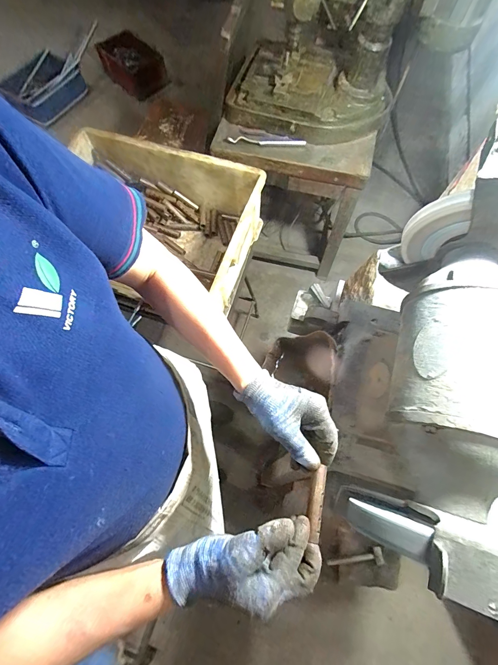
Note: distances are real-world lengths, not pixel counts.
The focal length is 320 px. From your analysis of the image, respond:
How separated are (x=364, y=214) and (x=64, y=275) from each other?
5.823 feet

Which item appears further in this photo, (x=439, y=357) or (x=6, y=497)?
(x=439, y=357)

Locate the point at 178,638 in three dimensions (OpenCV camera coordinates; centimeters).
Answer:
(-23.9, 103.4, 106.6)

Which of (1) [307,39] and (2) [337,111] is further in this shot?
(1) [307,39]

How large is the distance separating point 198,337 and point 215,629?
3.923 feet

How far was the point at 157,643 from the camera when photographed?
1.073 m

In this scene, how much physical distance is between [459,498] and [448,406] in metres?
0.096

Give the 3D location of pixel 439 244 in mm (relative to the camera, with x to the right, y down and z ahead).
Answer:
(292, -135, 482)

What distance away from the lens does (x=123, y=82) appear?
2.031 m

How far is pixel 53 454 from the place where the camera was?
0.209m

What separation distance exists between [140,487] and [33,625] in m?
0.136

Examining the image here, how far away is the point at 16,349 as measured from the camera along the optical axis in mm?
187

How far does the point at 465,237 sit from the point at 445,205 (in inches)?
2.15

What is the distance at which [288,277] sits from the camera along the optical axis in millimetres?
1533

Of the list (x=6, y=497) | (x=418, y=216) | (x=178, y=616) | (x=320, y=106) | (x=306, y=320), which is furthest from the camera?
(x=178, y=616)

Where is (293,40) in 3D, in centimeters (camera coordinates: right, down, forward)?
(12.8, -84.5, 91.3)

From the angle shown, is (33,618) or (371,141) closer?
(33,618)

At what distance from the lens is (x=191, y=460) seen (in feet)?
1.323

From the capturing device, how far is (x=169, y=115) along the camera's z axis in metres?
1.309

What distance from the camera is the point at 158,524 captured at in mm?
381

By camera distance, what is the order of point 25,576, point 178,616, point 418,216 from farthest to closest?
point 178,616
point 418,216
point 25,576

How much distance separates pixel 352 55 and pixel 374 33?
1.166ft

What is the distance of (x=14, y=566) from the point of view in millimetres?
197
